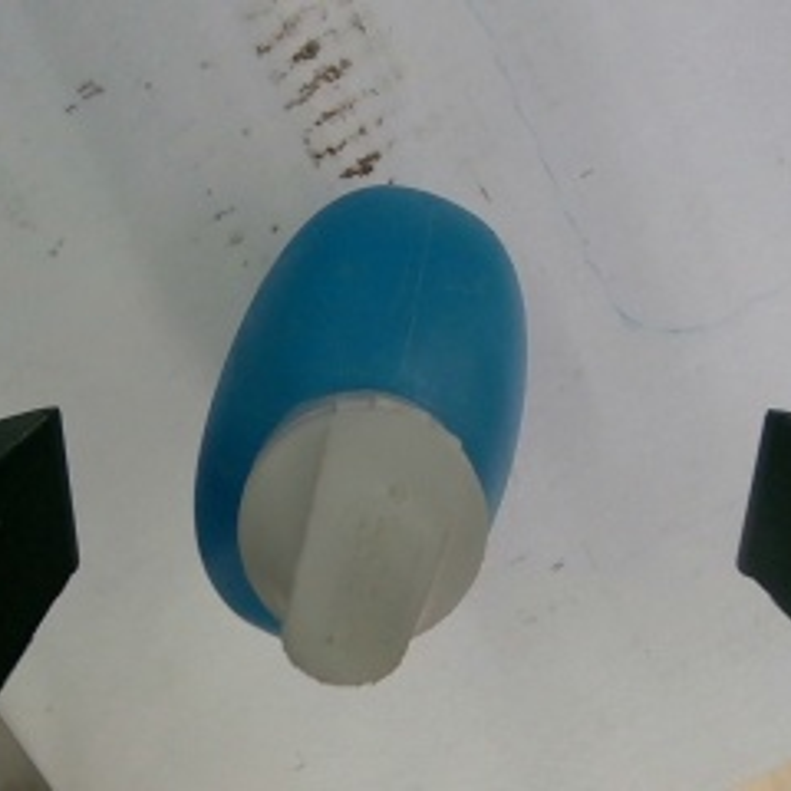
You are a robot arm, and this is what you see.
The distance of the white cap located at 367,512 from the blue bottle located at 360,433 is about ten millimetres.
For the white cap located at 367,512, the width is thirty-one millimetres.
